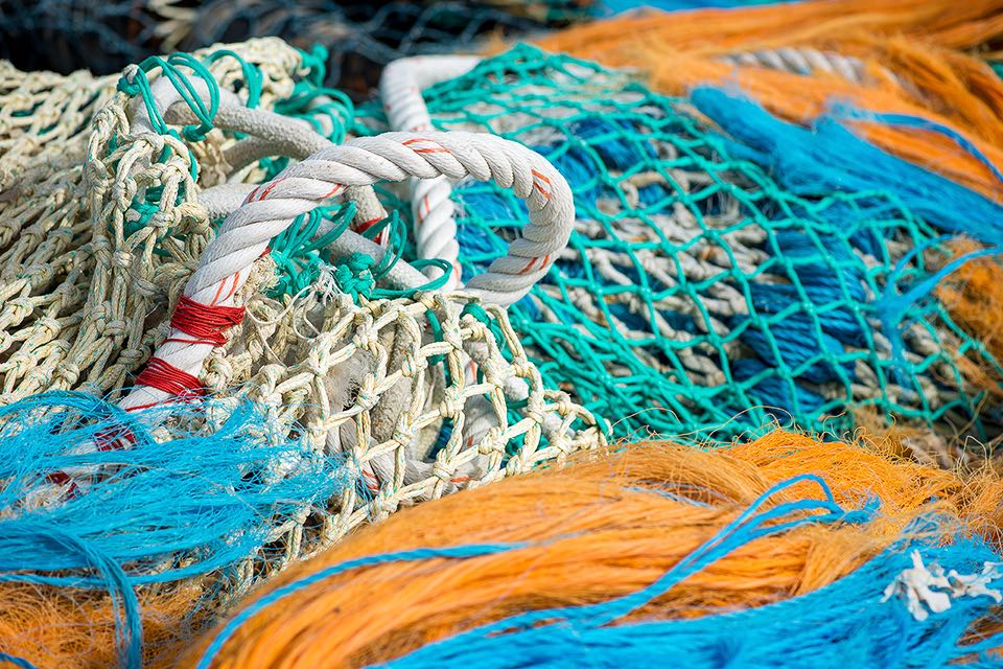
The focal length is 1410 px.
If I'm looking through this camera, how far away is the surface at (35, 456)?
A) 400.8 centimetres B) 241.4 centimetres C) 87.6 centimetres D) 145.4 centimetres

C) 87.6 centimetres

If I'm looking through this camera, how far away is the red twine wrapping at pixel (205, 321)?
A) 46.5 centimetres B) 91.1 centimetres

B) 91.1 centimetres

If I'm looking through this camera, how far away is the twisted white rope at pixel (372, 170)?
A) 89.6 centimetres B) 9.6 centimetres C) 20.2 centimetres D) 42.5 centimetres

A) 89.6 centimetres

If I'm looking through this camera, how far away is the surface at (253, 570)?
A) 47.9 centimetres B) 91.9 centimetres

B) 91.9 centimetres

If I'm looking through this camera, how far away is the surface at (225, 267)?
A) 89.7 centimetres B) 137.8 centimetres

A) 89.7 centimetres

